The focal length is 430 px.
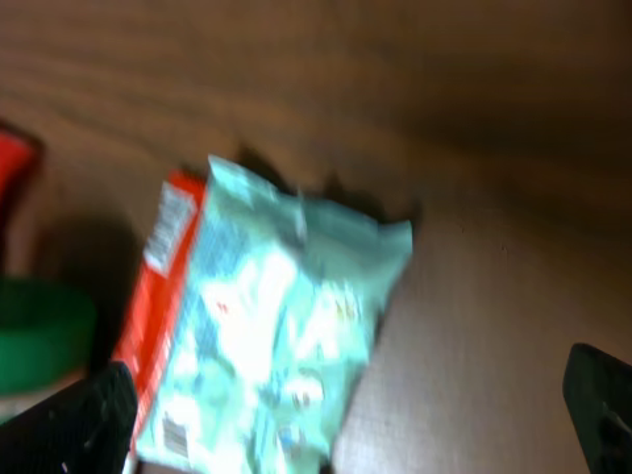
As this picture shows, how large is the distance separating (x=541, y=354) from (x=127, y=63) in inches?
8.27

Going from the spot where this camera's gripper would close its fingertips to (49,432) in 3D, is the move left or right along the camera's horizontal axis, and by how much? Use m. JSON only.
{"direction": "left", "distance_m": 0.048}

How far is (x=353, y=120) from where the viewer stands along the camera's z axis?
0.166 meters

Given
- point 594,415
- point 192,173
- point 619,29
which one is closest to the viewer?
point 594,415

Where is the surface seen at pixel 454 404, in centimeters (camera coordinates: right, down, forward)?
(5.3, 6.4, 16.0)

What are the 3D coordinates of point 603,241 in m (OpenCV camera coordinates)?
(0.100, 0.002, 0.142)

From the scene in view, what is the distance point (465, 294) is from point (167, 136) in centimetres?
14.1

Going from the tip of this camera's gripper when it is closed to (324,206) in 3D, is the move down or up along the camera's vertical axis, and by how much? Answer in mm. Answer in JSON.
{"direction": "up", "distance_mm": 47}

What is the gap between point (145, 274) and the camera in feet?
0.605

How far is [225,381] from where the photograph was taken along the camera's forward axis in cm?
16.1

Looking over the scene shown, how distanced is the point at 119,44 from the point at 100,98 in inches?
1.01

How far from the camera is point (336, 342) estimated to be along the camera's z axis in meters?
0.152

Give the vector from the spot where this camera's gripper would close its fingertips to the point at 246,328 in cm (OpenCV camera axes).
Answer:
(-3.0, -0.1, 6.2)

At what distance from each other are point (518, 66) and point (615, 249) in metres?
0.073

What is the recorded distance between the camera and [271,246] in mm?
152

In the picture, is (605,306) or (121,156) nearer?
(605,306)

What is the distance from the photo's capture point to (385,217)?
16.4 cm

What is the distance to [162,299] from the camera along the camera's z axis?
0.585 ft

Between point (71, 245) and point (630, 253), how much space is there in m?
0.234

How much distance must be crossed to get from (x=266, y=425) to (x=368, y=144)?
113 mm

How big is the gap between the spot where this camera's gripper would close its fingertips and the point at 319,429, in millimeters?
74

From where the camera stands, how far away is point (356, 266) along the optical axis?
0.482ft

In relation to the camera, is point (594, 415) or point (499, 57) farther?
point (499, 57)

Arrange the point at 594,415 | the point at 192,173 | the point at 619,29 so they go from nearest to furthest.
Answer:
the point at 594,415, the point at 619,29, the point at 192,173

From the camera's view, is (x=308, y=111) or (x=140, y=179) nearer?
(x=308, y=111)

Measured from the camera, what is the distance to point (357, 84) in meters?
0.165

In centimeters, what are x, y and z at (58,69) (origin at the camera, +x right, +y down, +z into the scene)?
(-12.1, -7.9, 20.6)
